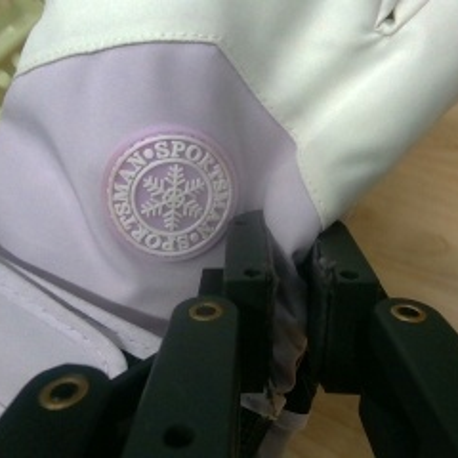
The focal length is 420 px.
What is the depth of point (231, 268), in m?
0.080
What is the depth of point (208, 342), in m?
0.064
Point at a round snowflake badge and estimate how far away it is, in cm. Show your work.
Position in the image: (172, 197)
Edges: (107, 196), (231, 196)
Span in the image = 231 - 107 = 124 px
True span: about 2.8 cm
Distance from the camera = focal length * true span / span in the image = 420 * 2.8 / 124 = 9.5 cm
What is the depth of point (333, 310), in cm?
7.9
